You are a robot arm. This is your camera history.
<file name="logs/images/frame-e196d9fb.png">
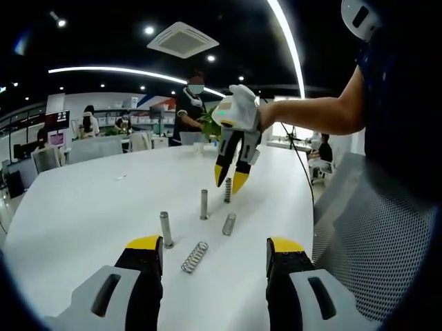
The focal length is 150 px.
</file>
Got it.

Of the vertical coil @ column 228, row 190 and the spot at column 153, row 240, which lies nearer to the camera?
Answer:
The closer one is the spot at column 153, row 240.
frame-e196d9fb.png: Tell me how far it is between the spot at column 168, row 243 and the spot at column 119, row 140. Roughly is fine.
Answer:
About 122cm apart.
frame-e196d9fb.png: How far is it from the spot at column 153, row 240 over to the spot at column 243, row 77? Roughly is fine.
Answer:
Estimated: 470cm.
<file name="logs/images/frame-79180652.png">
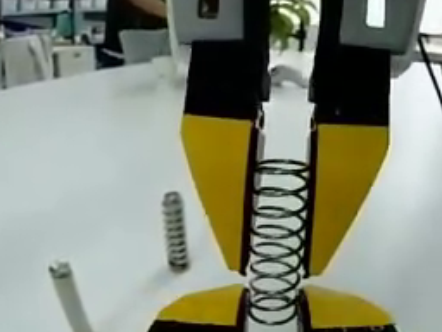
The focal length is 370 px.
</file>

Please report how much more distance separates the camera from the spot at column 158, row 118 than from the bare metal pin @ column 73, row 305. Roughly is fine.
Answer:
Around 48cm deeper.
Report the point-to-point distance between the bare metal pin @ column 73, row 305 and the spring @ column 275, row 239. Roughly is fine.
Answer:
Best guess: 12cm.
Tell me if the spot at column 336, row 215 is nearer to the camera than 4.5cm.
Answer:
No
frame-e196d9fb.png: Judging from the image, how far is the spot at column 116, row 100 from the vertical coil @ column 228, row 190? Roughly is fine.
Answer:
roughly 484cm
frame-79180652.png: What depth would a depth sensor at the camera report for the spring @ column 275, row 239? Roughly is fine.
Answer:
Depth: 11cm.
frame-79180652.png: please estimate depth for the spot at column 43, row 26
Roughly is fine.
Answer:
It's 393cm away.
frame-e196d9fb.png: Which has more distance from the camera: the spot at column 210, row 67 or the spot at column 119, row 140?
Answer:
It would be the spot at column 210, row 67.
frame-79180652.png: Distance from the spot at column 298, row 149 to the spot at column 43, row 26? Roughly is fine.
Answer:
447cm
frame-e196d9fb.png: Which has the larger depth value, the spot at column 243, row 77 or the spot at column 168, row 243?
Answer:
It's the spot at column 243, row 77.
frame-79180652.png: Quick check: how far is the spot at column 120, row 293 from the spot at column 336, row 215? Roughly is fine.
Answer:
Close to 19cm.
